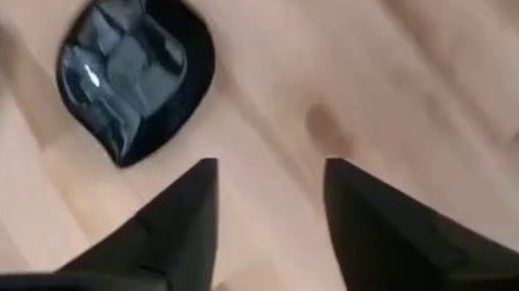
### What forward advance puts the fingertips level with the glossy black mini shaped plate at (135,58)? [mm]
roughly 135 mm

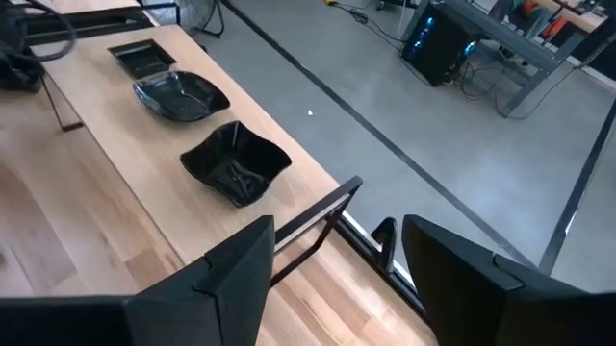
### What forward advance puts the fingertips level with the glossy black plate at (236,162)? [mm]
roughly 236 mm

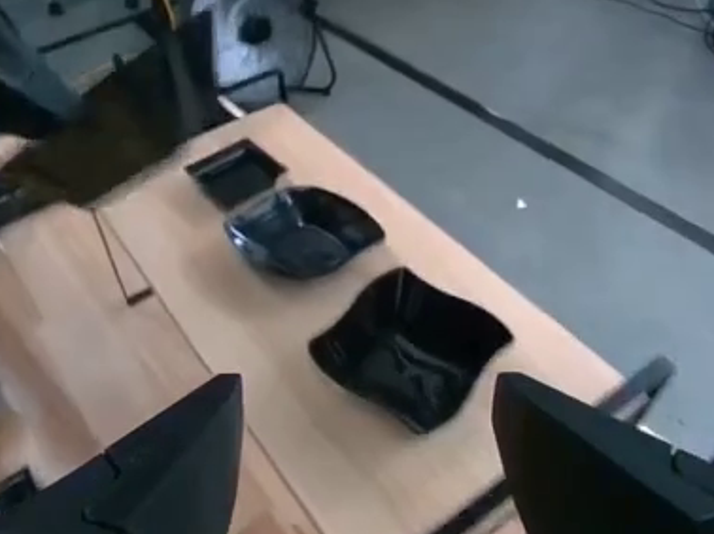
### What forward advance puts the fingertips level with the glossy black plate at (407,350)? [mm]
roughly 233 mm

